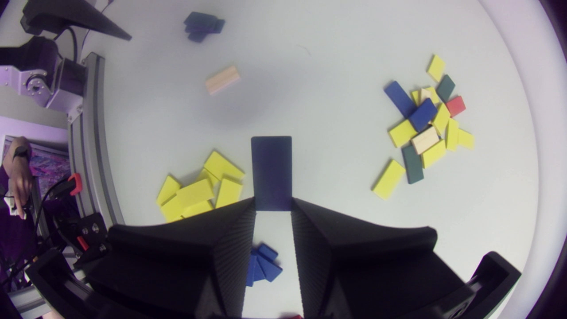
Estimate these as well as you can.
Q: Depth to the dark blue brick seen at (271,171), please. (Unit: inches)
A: 4.9 inches
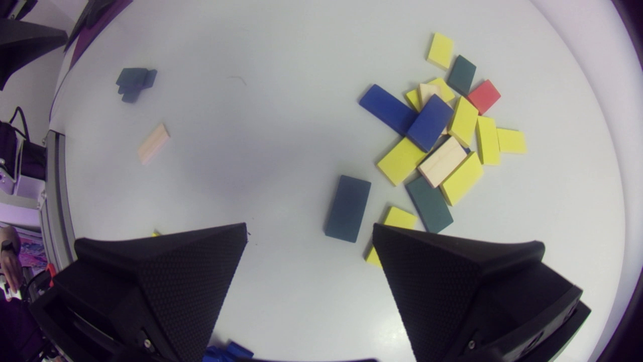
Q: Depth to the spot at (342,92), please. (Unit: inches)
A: 6.7 inches
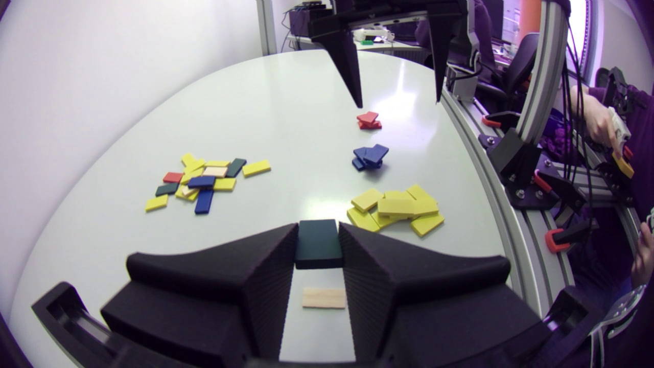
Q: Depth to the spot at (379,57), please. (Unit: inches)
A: 34.0 inches
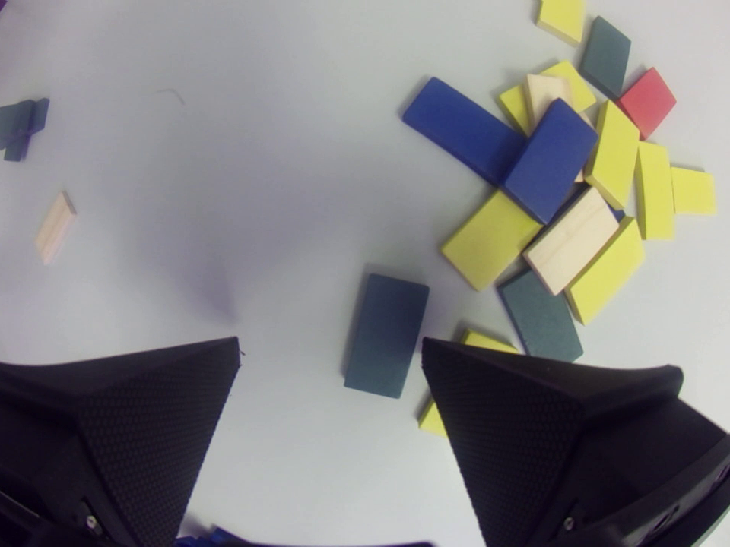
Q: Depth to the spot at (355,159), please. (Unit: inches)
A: 4.8 inches
